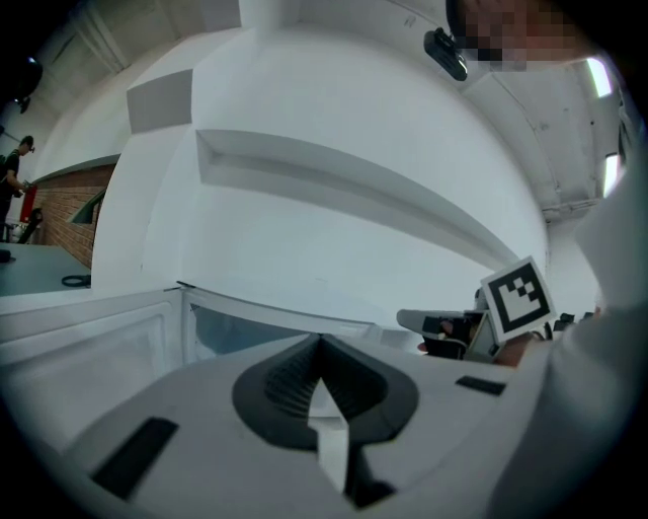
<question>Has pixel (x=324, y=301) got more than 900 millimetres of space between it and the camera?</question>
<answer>Nope.</answer>
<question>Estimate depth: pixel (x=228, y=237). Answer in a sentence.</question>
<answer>It's about 539 millimetres away.</answer>
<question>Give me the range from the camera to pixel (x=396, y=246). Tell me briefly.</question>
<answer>687 millimetres or so.</answer>
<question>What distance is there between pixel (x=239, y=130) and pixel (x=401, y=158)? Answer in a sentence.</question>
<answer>That's roughly 599 millimetres.</answer>
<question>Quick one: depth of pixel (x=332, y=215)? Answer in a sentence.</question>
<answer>Pixel (x=332, y=215) sits about 624 millimetres away.</answer>
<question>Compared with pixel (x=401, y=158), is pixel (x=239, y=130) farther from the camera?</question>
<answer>Nope.</answer>
